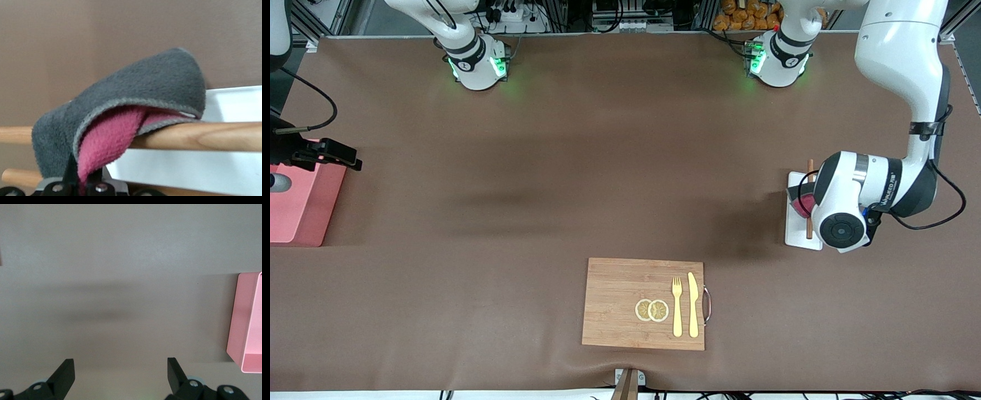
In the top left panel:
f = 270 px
From the camera's point of view, which is nearer: the surface at x=22, y=31 or the surface at x=131, y=183?
=> The surface at x=131, y=183
Say whether the surface at x=98, y=182 sits closer to the lens than the cloth at x=122, y=110 does.
=> Yes
the depth at the surface at x=221, y=44?
=> 26.8 cm
From where this photo was taken, how far away is the surface at x=144, y=112?
=> 16.3 cm
Along the viewing direction, how far away is the surface at x=59, y=172?
=> 17.1 cm
Estimate how far the surface at x=98, y=182 lies from the surface at x=22, y=31 in the physical scene.
=> 35.4 cm
The surface at x=171, y=188 — depth?
=> 18.1 cm
Any idea how far the cloth at x=122, y=110 is from the surface at x=131, y=183?
=> 4.2 cm
